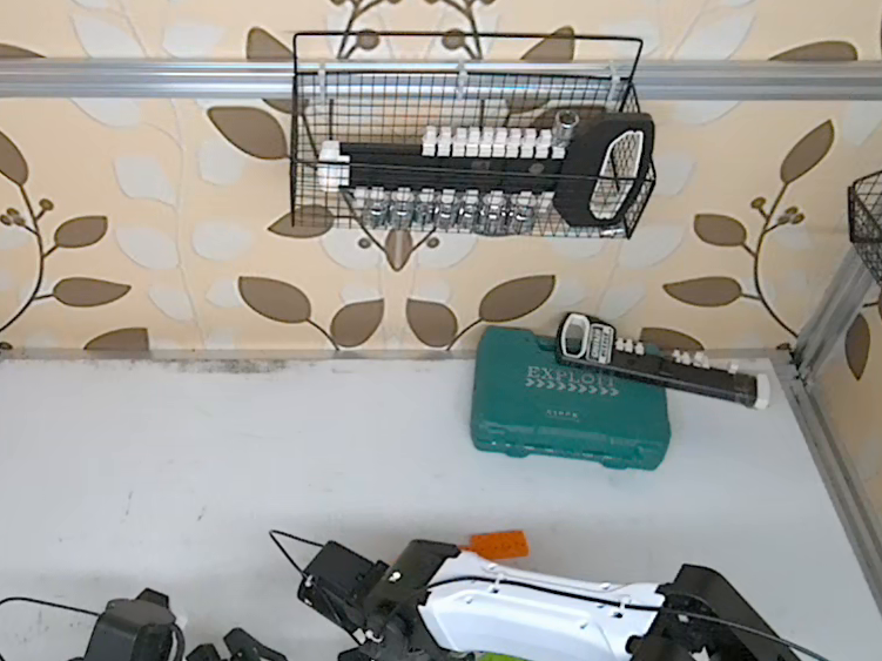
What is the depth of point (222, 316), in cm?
121.0
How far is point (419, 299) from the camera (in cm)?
119.4
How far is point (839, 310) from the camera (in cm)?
118.1
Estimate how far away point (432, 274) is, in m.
1.149
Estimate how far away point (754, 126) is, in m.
0.986
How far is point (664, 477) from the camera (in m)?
1.091
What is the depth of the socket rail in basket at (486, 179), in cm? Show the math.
True span ≈ 10.4 cm
Opposite edges: (486, 128), (486, 230)
Span in pixels = 230 - 128 = 102 px
Focal length ≈ 860 px
Depth = focal length * true span / span in pixels = 860 * 10.4 / 102 = 87.7 cm
